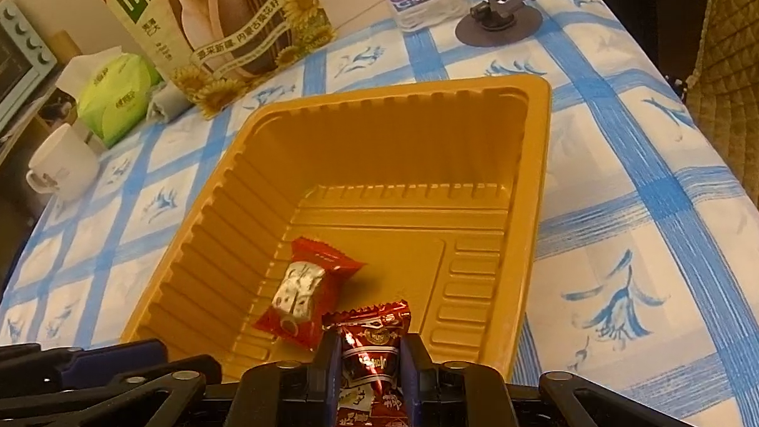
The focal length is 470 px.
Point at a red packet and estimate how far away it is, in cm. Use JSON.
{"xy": [313, 278], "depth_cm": 26.0}
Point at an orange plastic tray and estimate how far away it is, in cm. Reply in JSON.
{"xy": [425, 182], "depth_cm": 31.5}
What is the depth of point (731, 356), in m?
0.17
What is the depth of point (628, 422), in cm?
7.0
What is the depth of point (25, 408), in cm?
11.1
